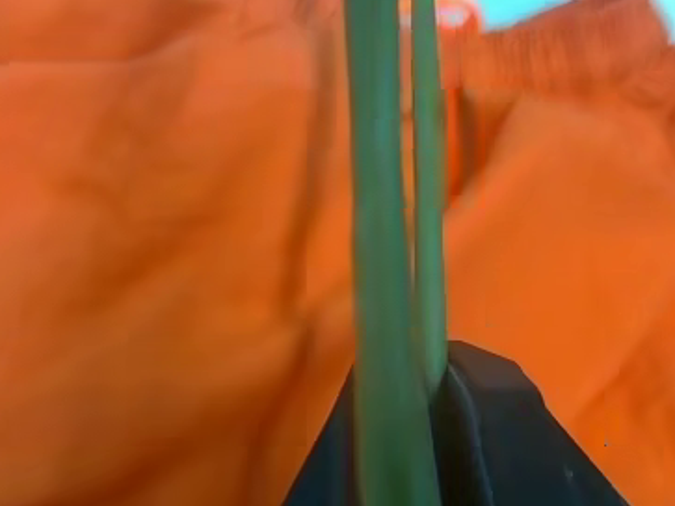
I need to know which is nearer the camera, the spot at pixel (199, 319) or the spot at pixel (529, 482).
A: the spot at pixel (529, 482)
B: the spot at pixel (199, 319)
Answer:
A
What distance separates the spot at pixel (599, 79) from the camera?
A: 208 millimetres
B: 106 millimetres
Answer:
A
The spot at pixel (248, 462) vs the spot at pixel (497, 211), which is nearer the lens?
A: the spot at pixel (248, 462)
B: the spot at pixel (497, 211)
Answer:
A
How far is the spot at pixel (64, 134) from me, looking through this camera?
A: 168 millimetres
B: 98 millimetres
Answer:
A
